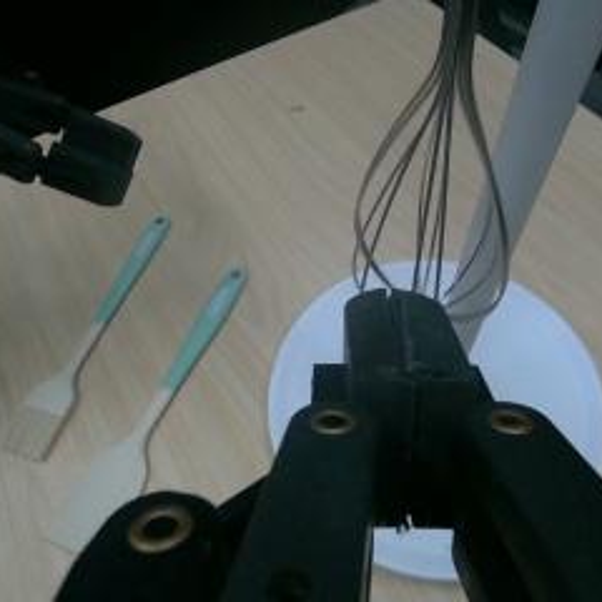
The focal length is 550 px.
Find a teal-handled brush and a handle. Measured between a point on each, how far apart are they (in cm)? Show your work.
Teal-handled brush: at (51, 400), depth ≈ 35.1 cm
Handle: at (146, 244), depth ≈ 42.0 cm
Gap in the image plane ≈ 11.4 cm
Depth gap = 42.0 − 35.1 = 6.9 cm
Distance = √(gap in the image plane² + depth gap²) = √(11.4² + 6.9²) = 13.3 cm
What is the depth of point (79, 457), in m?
0.34
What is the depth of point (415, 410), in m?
0.08
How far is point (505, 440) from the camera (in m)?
0.07
